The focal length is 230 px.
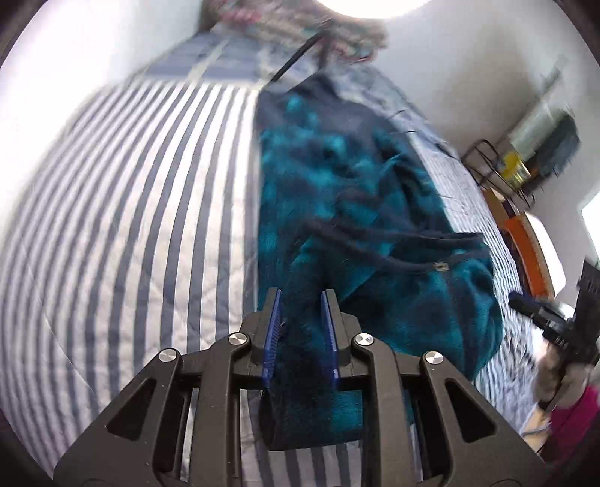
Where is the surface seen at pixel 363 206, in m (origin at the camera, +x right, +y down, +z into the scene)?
(0.061, -0.031, 0.218)

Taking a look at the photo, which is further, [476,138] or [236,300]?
[476,138]

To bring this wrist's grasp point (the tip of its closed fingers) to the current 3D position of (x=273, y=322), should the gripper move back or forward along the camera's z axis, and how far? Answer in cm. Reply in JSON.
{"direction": "back", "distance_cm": 4.0}

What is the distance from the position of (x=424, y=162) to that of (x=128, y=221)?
55.0 centimetres

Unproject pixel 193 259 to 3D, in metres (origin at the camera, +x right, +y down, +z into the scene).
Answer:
(-0.087, 0.017, 0.173)

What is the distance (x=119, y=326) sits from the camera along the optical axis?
0.121m

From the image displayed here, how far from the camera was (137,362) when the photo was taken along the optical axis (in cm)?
11.5

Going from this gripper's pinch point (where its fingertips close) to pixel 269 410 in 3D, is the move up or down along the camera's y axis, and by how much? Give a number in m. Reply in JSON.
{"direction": "down", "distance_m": 0.090}

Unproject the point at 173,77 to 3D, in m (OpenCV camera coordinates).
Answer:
(-0.254, -0.321, 0.327)

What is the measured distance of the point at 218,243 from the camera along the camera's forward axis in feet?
0.619

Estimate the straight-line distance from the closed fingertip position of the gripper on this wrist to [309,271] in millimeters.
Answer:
35

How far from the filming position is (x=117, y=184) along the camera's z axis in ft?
0.569

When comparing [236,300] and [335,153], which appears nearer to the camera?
[236,300]

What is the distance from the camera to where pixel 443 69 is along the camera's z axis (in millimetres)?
1114

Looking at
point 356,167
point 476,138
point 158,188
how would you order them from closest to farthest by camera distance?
point 158,188, point 356,167, point 476,138

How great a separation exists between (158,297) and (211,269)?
50mm

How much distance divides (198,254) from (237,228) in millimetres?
45

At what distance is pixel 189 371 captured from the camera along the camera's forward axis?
0.063 metres

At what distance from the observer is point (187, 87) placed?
291 mm

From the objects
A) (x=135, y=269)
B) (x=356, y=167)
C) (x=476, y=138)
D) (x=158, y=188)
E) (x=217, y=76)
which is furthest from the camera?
(x=476, y=138)

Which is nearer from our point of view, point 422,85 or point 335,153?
point 335,153

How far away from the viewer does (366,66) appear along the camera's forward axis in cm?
100.9

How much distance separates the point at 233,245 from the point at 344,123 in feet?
0.925

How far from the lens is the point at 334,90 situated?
14.64 inches

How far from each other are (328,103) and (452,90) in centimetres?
173.2

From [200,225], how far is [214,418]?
6.77 inches

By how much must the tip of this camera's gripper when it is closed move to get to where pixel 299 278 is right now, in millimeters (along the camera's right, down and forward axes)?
(-1, -7, 30)
